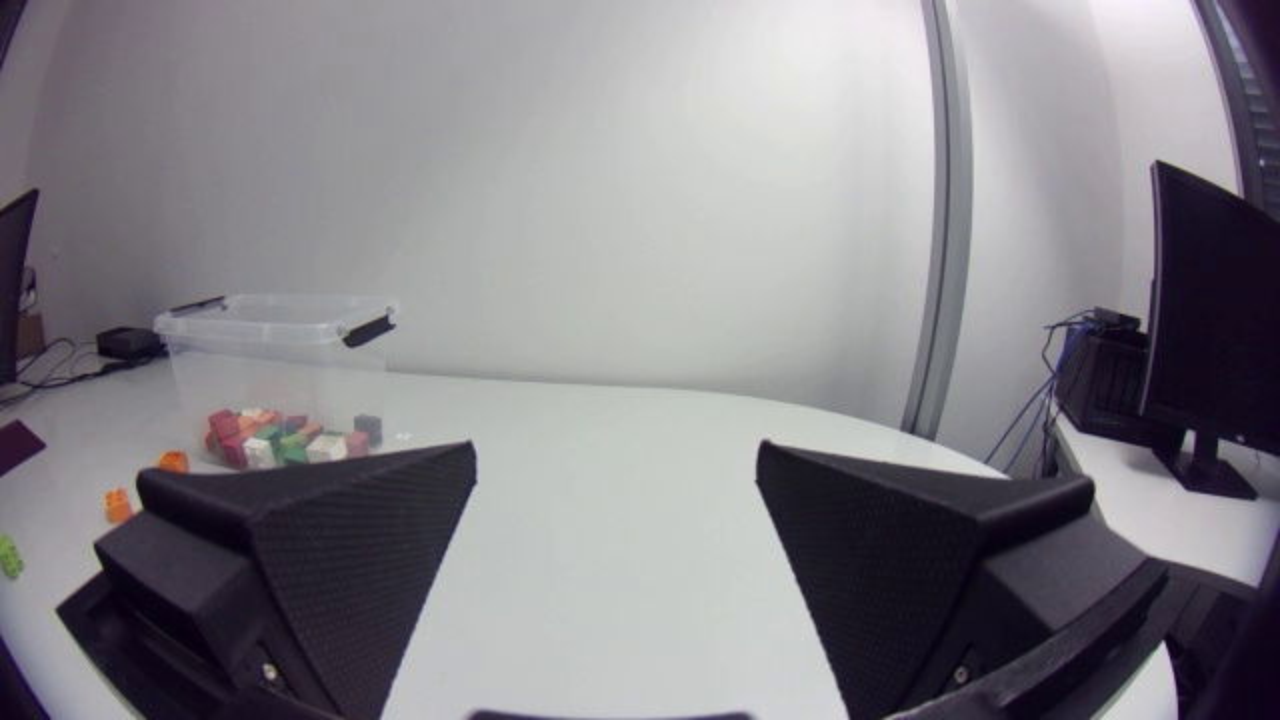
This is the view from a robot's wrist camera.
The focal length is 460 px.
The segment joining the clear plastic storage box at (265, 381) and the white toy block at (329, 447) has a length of 9.2 cm.
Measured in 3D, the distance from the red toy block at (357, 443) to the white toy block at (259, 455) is 12.1 cm.
